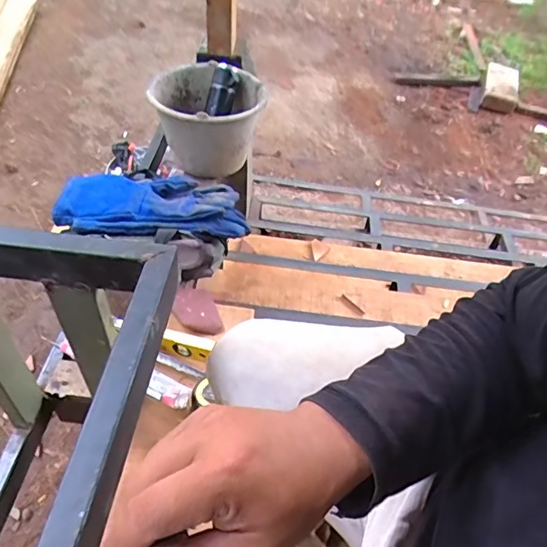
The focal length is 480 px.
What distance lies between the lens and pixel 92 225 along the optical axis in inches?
37.56

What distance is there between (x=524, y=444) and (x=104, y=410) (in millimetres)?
329

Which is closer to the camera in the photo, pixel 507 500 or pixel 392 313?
pixel 507 500

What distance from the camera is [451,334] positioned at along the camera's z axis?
1.172ft

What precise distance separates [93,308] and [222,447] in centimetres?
41.4

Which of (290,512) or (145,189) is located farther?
(145,189)

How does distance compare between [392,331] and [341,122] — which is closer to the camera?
[392,331]

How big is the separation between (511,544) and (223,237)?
2.626ft

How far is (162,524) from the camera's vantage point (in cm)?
21.1

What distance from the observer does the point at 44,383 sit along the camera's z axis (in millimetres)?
861

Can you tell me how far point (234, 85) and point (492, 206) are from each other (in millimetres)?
1675

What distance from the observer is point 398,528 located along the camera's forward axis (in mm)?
402

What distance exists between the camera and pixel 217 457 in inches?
8.79

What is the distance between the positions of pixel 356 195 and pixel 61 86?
1.677 m

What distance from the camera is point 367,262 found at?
5.272 ft

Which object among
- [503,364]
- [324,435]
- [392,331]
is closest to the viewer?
[324,435]

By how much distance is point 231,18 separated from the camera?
133.8 centimetres

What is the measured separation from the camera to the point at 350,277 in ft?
4.696

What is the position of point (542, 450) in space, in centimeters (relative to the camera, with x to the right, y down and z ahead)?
(18.5, 12.1, 32.9)

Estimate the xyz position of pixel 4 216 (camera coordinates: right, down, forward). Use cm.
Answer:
(-108.6, -23.1, 193.8)

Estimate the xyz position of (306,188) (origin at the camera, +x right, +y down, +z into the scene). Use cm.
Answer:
(15.5, -40.3, 227.1)

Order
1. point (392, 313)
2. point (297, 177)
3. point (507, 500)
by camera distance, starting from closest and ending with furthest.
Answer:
point (507, 500) → point (392, 313) → point (297, 177)

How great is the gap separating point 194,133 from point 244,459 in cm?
99.7
